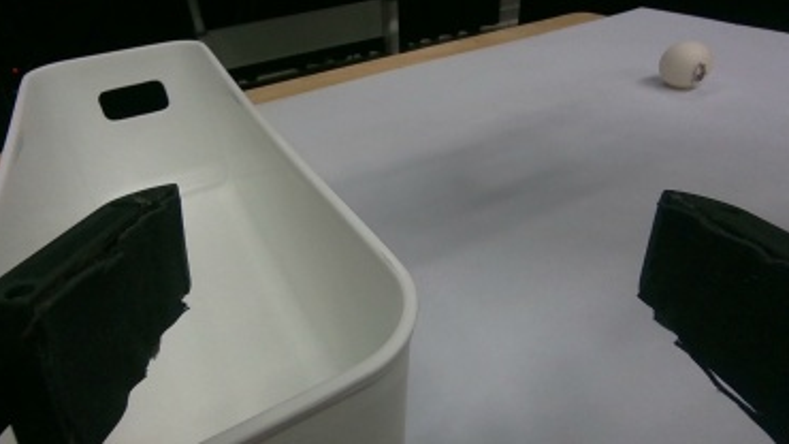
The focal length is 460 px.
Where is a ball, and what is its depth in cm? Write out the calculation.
Pixel: (685, 65)
Edges: (685, 43), (685, 88)
Size in pixels = 88 − 43 = 45 px
Real size ≈ 3.8 cm
Depth = focal length × real size ÷ size in pixels = 460 × 3.8 ÷ 45 = 38.8 cm
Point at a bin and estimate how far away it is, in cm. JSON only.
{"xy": [239, 252], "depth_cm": 26.6}
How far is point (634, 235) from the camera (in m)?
0.257
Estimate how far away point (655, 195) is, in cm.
28.6
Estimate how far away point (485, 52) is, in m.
0.521
